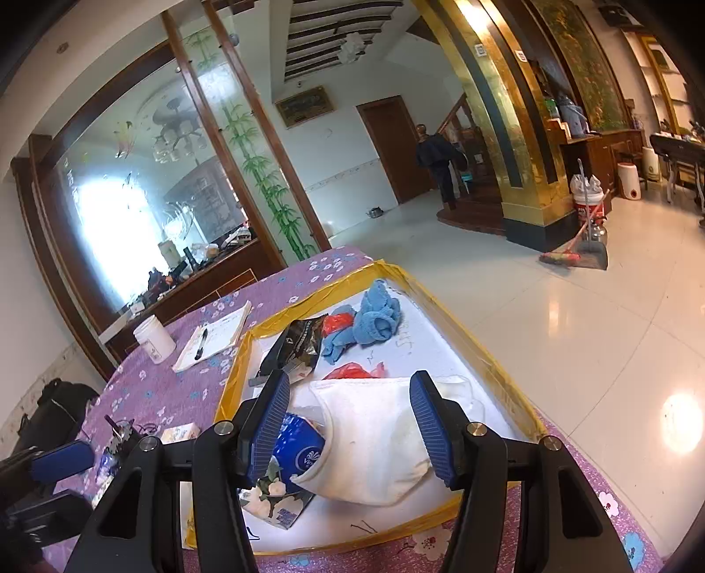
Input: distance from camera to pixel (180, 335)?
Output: Roughly 26.3 inches.
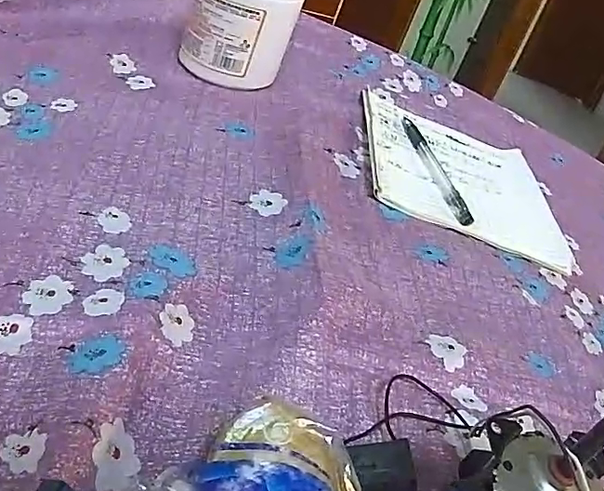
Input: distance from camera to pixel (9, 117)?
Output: Roughly 13.0 inches.
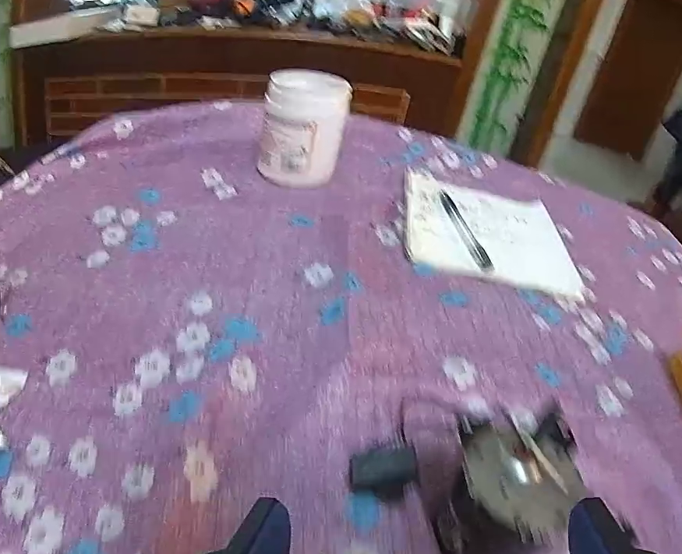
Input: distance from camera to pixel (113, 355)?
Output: Roughly 10.8 inches.
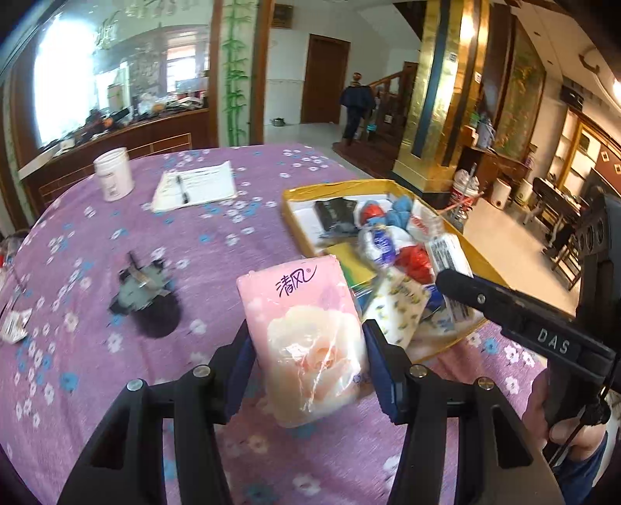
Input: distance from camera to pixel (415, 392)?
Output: Roughly 2.6 inches.
